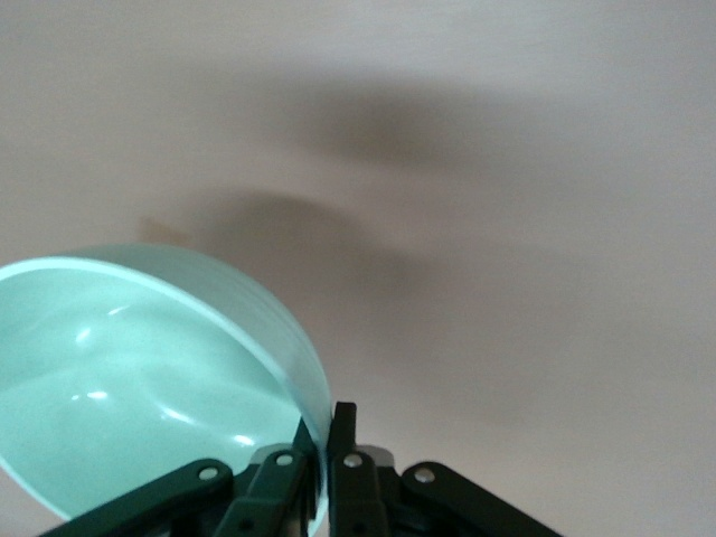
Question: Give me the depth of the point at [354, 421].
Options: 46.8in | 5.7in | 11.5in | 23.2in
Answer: 5.7in

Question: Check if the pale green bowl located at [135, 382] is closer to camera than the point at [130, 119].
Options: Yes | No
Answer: Yes

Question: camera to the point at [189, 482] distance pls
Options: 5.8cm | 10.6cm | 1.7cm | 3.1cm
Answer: 10.6cm

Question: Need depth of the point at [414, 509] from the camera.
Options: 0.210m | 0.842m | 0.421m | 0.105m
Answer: 0.105m

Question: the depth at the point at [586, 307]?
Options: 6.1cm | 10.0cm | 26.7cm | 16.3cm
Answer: 26.7cm

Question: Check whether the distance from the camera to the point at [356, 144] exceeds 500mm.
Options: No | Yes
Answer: No

